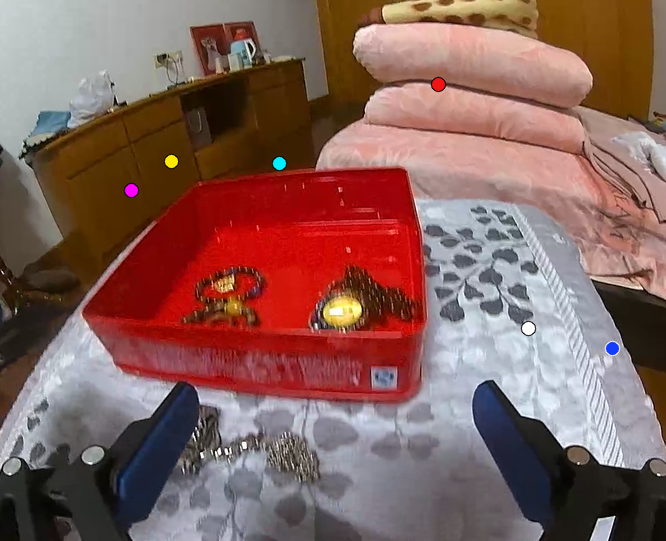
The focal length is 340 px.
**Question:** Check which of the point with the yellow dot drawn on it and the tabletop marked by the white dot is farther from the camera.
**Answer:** point with the yellow dot drawn on it

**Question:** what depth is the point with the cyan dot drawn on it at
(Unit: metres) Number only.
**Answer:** 2.03

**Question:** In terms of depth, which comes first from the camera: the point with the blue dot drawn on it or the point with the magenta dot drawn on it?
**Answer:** point with the blue dot drawn on it

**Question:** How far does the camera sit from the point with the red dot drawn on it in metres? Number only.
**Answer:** 0.77

